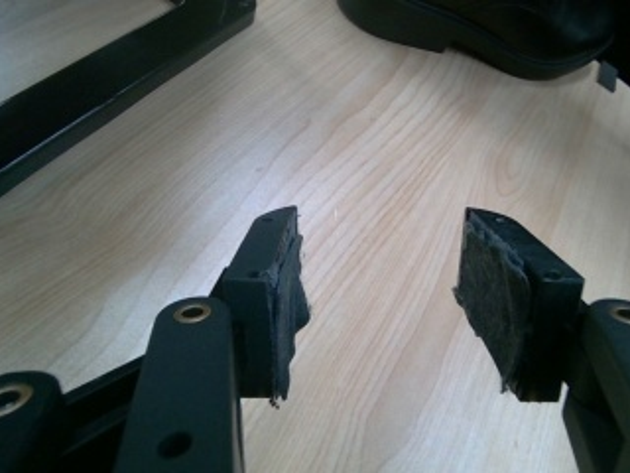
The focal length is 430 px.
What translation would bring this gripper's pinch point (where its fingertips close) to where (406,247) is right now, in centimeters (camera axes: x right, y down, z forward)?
(3.6, 0.4, 13.2)

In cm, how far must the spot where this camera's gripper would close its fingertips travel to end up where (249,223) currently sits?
11.8

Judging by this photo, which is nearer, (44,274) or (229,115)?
(44,274)

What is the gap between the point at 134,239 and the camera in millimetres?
197

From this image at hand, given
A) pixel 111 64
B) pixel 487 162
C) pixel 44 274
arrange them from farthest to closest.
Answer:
pixel 487 162 > pixel 111 64 > pixel 44 274

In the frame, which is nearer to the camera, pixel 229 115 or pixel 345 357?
pixel 345 357

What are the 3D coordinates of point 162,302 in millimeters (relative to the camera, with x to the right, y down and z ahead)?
(-65, 28, 188)

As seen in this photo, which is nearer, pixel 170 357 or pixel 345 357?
pixel 170 357

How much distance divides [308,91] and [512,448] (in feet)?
0.767

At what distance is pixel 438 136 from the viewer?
296 mm

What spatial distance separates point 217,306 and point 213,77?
8.42 inches

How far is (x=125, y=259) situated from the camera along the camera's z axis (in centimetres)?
19.1

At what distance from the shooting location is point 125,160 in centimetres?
21.3

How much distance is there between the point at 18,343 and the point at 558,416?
25.5cm

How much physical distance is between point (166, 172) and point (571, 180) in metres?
0.297

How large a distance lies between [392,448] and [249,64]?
0.231 meters

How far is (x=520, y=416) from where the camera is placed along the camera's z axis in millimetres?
216

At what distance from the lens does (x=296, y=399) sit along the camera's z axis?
18.6 cm

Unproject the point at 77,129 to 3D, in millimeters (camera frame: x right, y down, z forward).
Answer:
(-110, -50, 205)

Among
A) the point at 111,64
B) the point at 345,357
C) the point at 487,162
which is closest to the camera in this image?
the point at 345,357

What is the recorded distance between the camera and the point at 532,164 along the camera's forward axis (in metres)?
0.317

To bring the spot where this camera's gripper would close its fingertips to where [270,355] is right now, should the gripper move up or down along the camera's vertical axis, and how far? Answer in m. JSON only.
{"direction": "down", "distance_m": 0.020}

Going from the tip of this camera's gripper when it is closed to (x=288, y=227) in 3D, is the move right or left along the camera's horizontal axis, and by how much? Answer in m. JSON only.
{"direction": "left", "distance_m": 0.022}

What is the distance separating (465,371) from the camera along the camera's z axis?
21.8cm

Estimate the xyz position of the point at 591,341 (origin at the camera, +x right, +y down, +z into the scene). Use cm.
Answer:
(4.5, 1.7, 6.7)

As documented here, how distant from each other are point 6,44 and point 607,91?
19.38 inches

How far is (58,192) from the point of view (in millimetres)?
196
